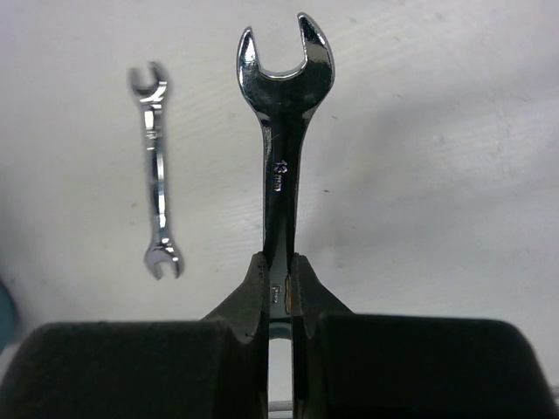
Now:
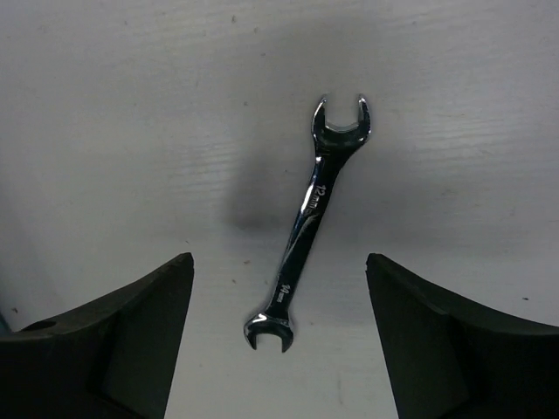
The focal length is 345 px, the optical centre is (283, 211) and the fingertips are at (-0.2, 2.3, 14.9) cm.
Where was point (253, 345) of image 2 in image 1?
[156, 276]
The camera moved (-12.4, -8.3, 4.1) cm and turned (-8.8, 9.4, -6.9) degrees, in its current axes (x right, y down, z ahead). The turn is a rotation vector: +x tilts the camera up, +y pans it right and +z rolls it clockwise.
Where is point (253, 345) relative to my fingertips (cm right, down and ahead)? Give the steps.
Match in image 1: (156, 276)
Lens distortion: small
With the camera's turn undone = (156, 276) rotated by (8.8, -9.4, 6.9) degrees = (85, 205)
Disparity in x = 85 - 253 = -168 px
Pixels from centre = 85 - 283 = -198 px
Depth = (focal length × move right - pixels from centre × move ahead) / disparity = (345 × (-12.4) - (-198) × 4.1) / (-168) = (-4278 - (-811.8)) / (-168) = -3466.2 / (-168) = 20.6 cm
Right of the camera = (x - centre x) × depth / focal length = (253 - 283) × 20.6 / 345 = -1.8 cm
Down from the camera = (y - centre y) × depth / focal length = (345 - 211) × 20.6 / 345 = 8.0 cm
From the fingertips = (right, down, depth) - fingertips = (-1.8, 8.0, 20.6) - (-0.2, 2.3, 14.9) = (-1.6, 5.7, 5.7) cm
Between the fingers? no
